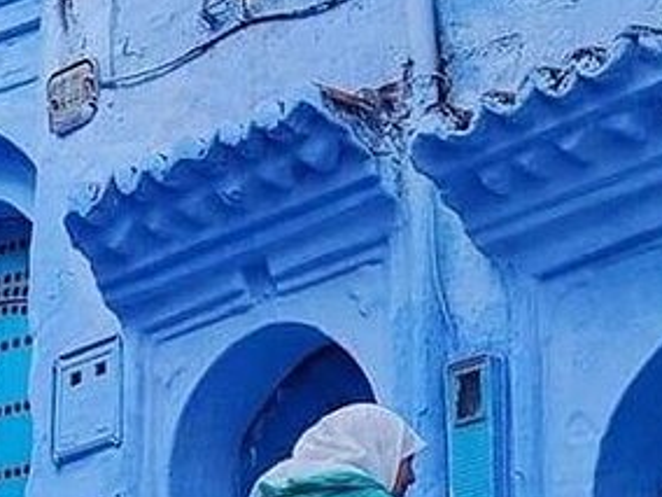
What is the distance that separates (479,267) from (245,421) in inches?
57.8

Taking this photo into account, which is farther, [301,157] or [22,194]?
[22,194]

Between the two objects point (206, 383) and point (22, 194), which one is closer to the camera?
point (206, 383)

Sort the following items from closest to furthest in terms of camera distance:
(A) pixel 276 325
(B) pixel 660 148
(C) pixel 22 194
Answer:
(B) pixel 660 148
(A) pixel 276 325
(C) pixel 22 194

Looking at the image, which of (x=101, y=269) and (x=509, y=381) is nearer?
(x=509, y=381)

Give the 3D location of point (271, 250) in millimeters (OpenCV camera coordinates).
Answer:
(-191, 8, 8578)

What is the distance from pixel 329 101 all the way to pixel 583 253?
1079 millimetres

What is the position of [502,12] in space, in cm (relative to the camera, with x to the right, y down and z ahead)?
(52, -72, 805)

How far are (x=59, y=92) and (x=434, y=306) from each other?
2482 millimetres

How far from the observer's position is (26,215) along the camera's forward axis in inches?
418

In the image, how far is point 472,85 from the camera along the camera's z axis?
8.08 metres

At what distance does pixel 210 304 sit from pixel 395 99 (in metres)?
1.01

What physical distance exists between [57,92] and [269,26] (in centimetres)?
127

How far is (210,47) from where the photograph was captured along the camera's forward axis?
9188 millimetres

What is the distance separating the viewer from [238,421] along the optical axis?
9023 millimetres

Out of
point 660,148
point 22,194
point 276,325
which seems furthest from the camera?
point 22,194

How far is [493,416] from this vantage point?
7.64 metres

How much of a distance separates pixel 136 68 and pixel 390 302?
182cm

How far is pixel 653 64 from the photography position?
699 centimetres

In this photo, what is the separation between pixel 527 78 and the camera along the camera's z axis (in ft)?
24.2

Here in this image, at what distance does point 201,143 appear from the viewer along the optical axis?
845 cm

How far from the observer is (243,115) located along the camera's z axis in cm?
888

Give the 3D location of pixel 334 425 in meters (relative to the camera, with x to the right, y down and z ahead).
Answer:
(0.01, 0.40, 5.92)
